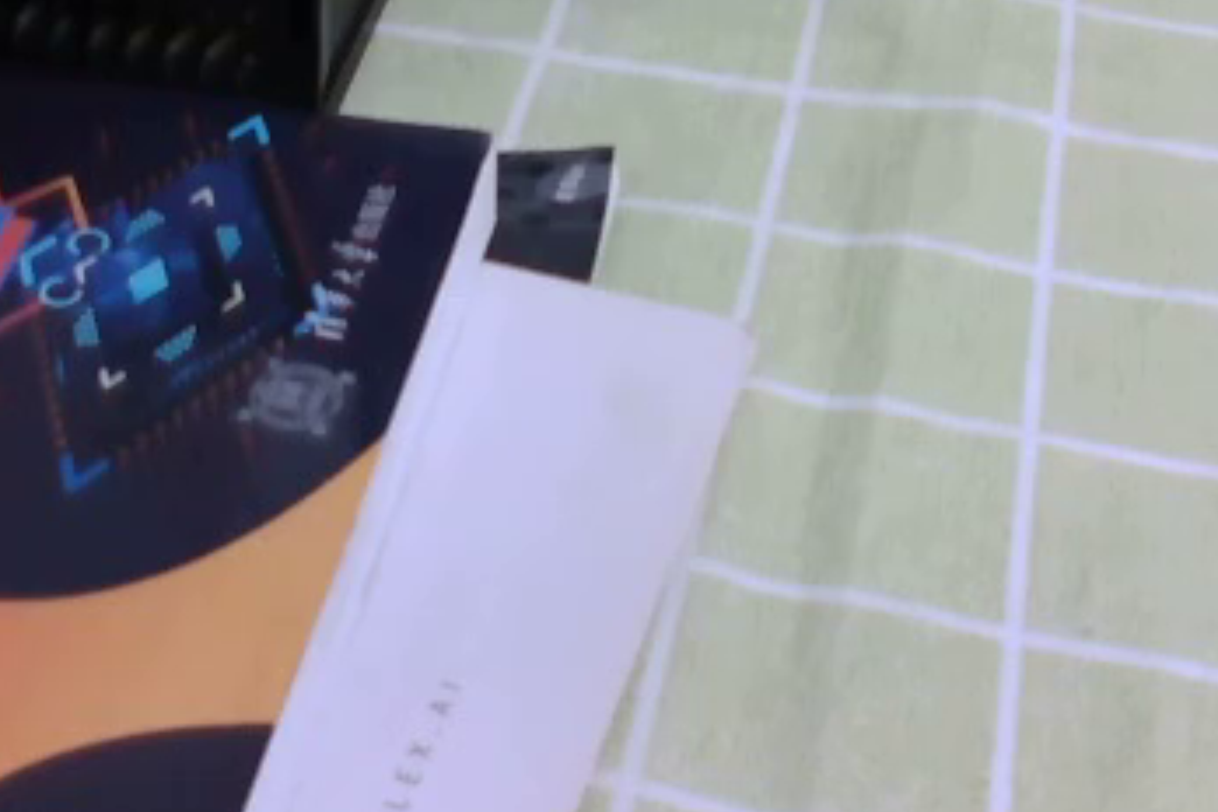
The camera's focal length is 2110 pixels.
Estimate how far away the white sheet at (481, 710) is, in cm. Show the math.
Real size ≈ 4.1 cm
Opposite edges: (308, 647), (597, 753)
Apparent size = √((597 - 308)² + (753 - 647)²) = 308 px
Depth = focal length × real size / apparent size = 2110 × 4.1 / 308 = 28.1 cm
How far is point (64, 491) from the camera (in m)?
0.285
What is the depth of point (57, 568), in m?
0.277
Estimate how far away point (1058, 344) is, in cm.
34.4
